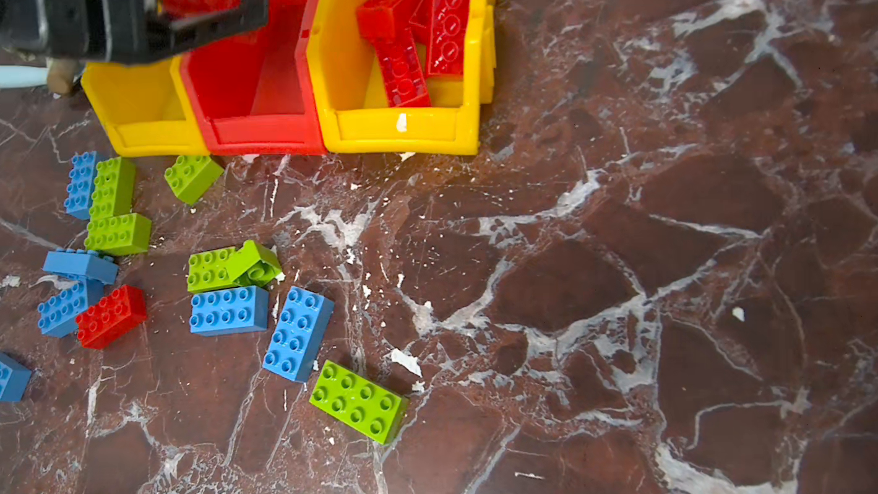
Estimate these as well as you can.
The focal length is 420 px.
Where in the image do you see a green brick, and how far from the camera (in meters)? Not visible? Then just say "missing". (359, 403), 0.290 meters
